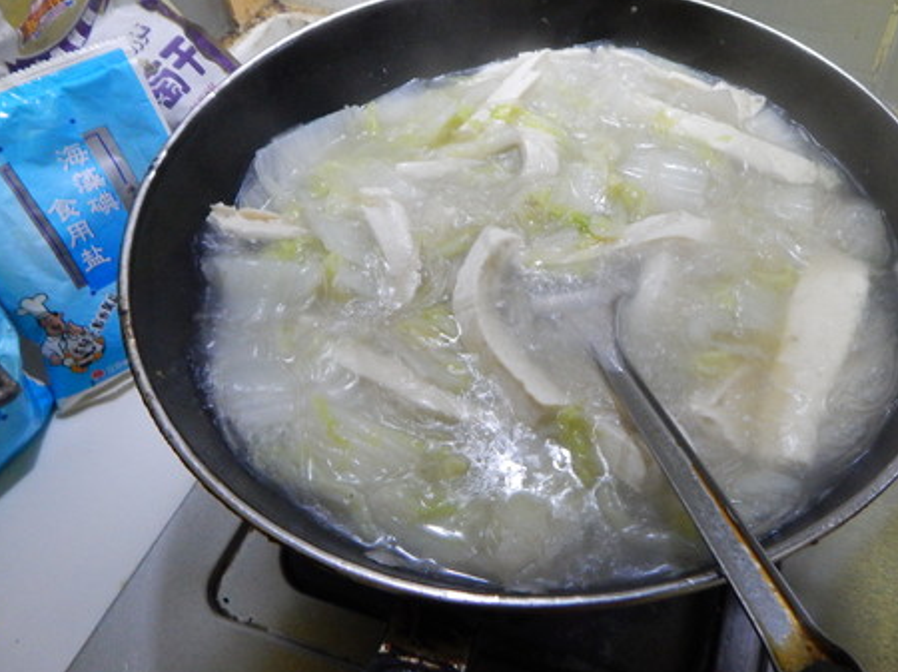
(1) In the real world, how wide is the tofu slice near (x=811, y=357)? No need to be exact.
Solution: Measured across, the tofu slice near (x=811, y=357) comes to 2 centimeters.
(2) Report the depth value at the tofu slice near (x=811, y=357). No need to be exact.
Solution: The depth of the tofu slice near (x=811, y=357) is 31 centimeters.
